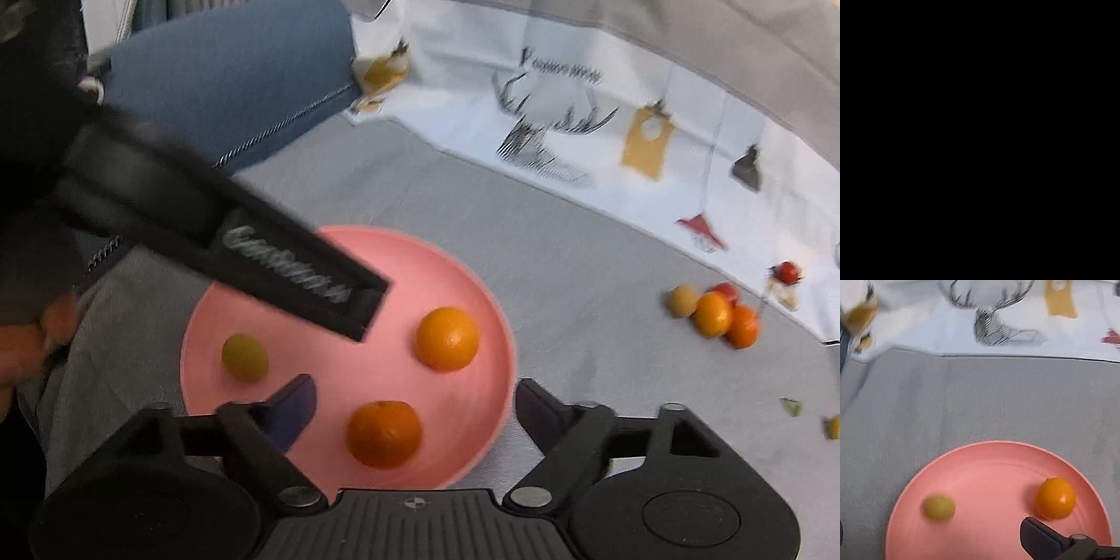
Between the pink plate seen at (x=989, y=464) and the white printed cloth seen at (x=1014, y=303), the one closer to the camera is the pink plate.
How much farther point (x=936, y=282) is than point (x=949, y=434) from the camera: 0.171 meters.
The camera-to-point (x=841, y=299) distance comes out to 0.368 meters.
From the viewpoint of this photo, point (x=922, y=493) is 0.236 meters away.
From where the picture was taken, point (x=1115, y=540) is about 0.228 meters away.
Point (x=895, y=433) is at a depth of 0.294 meters.
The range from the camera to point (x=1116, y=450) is 0.303 meters.
